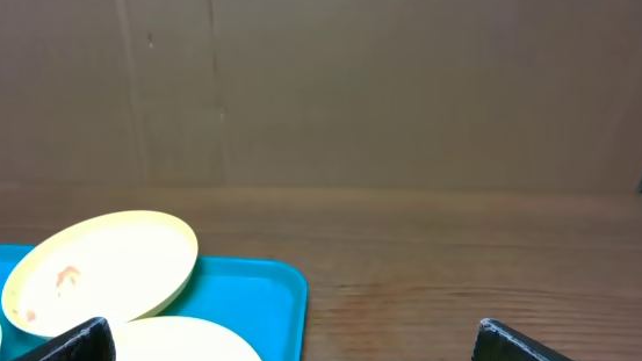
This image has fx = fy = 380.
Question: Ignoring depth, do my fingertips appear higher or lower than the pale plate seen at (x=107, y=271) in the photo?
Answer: lower

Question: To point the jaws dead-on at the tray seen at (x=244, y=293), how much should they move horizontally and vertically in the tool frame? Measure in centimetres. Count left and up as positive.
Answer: [+5.0, -17.7]

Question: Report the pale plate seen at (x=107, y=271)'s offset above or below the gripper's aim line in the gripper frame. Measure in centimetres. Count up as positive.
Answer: -17.4

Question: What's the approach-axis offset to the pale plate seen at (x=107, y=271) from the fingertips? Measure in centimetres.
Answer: 27.5

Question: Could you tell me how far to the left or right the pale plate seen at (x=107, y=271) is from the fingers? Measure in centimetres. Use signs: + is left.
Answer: +20.8

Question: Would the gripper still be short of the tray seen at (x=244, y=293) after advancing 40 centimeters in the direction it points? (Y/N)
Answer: N

